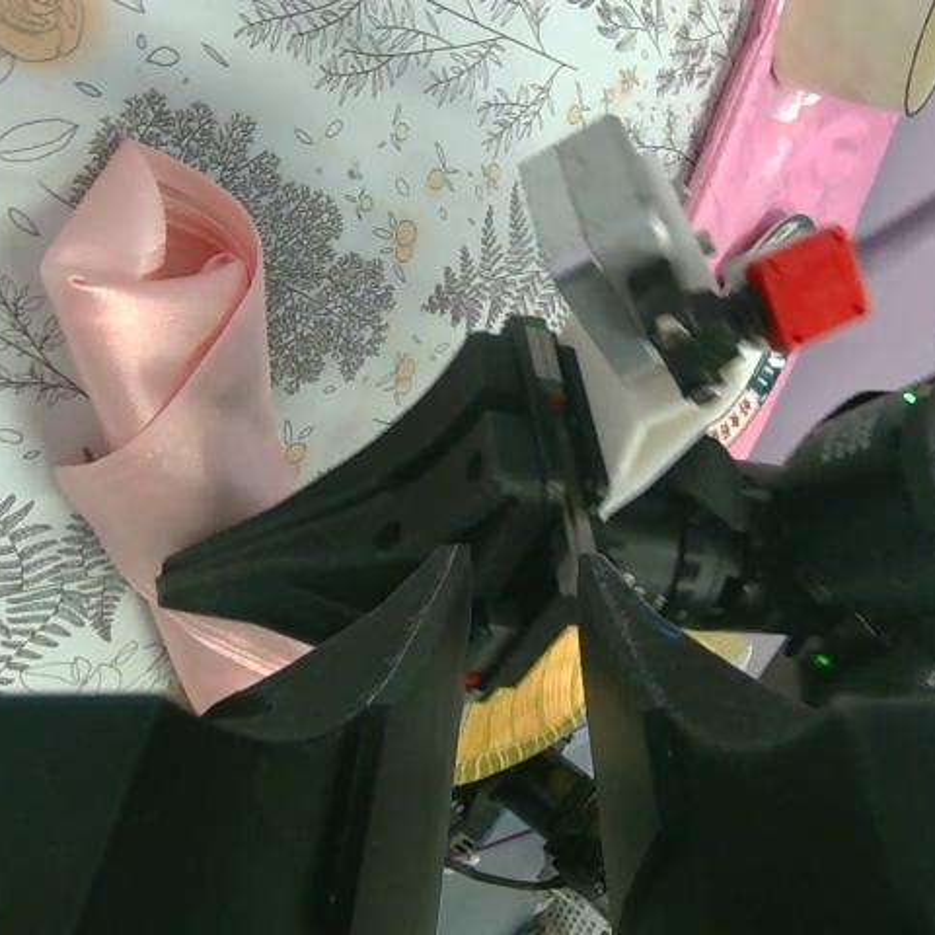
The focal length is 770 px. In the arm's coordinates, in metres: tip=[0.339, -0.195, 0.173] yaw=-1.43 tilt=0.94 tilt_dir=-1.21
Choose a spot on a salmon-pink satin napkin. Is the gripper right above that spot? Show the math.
Salmon-pink satin napkin: pixel (150, 273)
Going straight down, the gripper lands at: (186, 378)
Gap right in the picture ≈ 0.006 m (measured in the arm's xy plane; from this camera angle, the point appears left of the landing spot)
Gap up in the picture ≈ 0.023 m
Picture right, in the arm's axes = (cos(yaw), sin(yaw)) = (cos(-1.43), sin(-1.43)) = (0.140, -0.990)
Picture up, in the arm's axes = (-sin(yaw), cos(yaw)) = (0.990, 0.140)
Move = gap right × picture right + gap up × picture up = 0.006 × (0.140, -0.990) + 0.023 × (0.990, 0.140) = (0.024, -0.003) m
Target = tip + move = (0.339, -0.195) + (0.024, -0.003) = (0.363, -0.198) m
Distance to move = √(0.024² + (-0.003)²) = 0.024 m
Lined up (within 0.02 m)? 0.024 ≥ 0.02, so no
